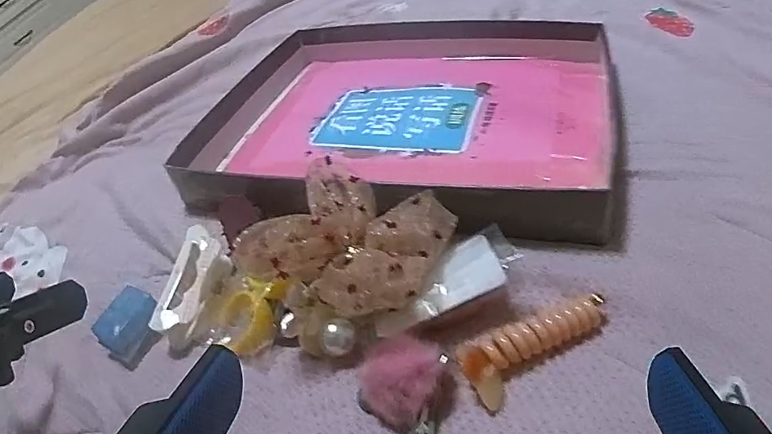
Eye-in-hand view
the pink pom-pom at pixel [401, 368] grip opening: 3 centimeters
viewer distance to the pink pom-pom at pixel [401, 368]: 20 centimeters
